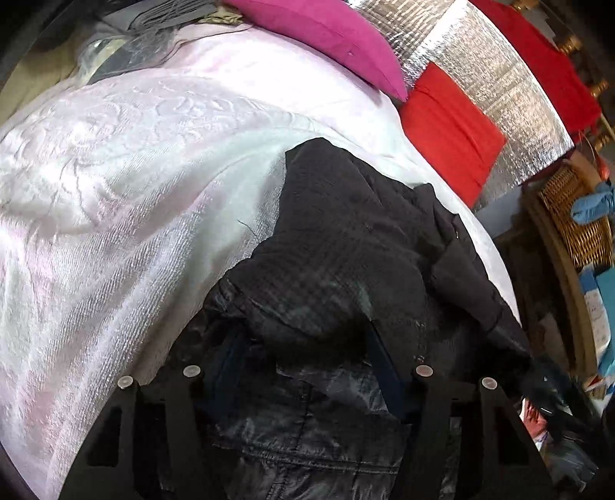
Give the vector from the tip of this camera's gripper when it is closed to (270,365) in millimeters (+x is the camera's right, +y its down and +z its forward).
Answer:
(-23, 32, 12)

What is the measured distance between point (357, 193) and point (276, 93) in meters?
0.28

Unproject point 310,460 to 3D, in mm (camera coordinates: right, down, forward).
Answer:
(3, 134, 119)

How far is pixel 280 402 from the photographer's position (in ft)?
0.43

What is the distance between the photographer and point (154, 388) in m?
0.06

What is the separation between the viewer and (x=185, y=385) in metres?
0.07

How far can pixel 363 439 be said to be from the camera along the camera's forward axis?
0.464ft

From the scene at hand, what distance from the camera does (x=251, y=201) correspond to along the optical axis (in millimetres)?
199

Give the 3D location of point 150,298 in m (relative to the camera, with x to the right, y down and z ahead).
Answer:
(-0.098, 0.022, 0.123)

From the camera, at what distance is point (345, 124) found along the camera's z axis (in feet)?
1.22

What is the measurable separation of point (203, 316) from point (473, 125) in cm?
95.7

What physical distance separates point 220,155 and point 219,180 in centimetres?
3.7

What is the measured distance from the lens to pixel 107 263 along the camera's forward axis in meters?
0.12

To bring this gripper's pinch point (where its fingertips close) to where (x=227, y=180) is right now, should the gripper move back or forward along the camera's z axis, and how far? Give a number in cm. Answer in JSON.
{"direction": "forward", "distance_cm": 6.3}

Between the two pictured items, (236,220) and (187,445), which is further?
(236,220)

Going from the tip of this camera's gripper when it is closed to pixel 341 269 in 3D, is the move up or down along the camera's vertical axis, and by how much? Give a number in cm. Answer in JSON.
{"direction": "up", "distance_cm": 3.2}

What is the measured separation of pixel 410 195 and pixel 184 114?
343 millimetres

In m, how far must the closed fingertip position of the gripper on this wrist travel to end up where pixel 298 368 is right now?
0.03

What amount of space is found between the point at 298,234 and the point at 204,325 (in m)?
0.08

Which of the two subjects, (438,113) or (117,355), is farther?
(438,113)

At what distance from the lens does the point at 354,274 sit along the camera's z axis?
0.404ft

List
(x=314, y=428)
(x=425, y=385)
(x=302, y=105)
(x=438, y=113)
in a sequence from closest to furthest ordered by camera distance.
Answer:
1. (x=425, y=385)
2. (x=314, y=428)
3. (x=302, y=105)
4. (x=438, y=113)

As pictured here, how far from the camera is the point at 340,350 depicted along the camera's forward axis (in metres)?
0.12

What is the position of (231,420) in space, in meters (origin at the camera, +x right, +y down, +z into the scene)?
(-0.045, 0.095, 0.114)

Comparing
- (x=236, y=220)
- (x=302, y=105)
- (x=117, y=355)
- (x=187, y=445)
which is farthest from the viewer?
(x=302, y=105)

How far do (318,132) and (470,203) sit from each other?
68.7 cm

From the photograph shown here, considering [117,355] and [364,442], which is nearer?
[117,355]
